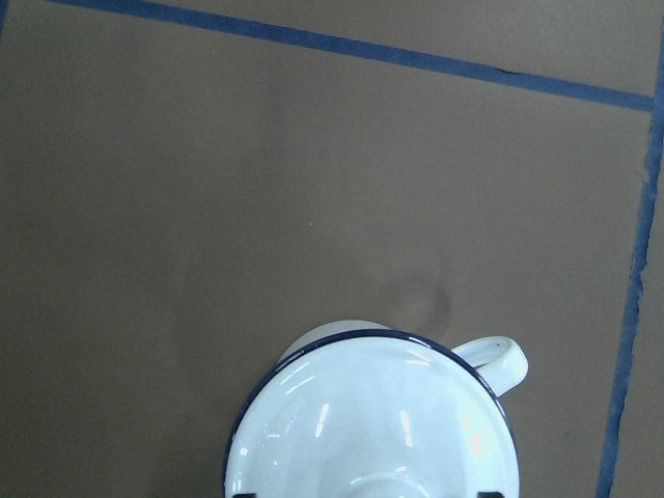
how far away is point (292, 177) from the camera in this shot Answer: ~27.6 cm
Is point (62, 383) in excess of 13 cm from the lens? Return a boolean. Answer: true
Determine whether point (133, 263) is located at a distance greater than 48 cm from the camera. Return a boolean. Answer: false
I want to know how far point (382, 349) is from the camera. Answer: ~17.1 cm
Depth of point (36, 447) from the viewer? Answer: ~26.3 cm
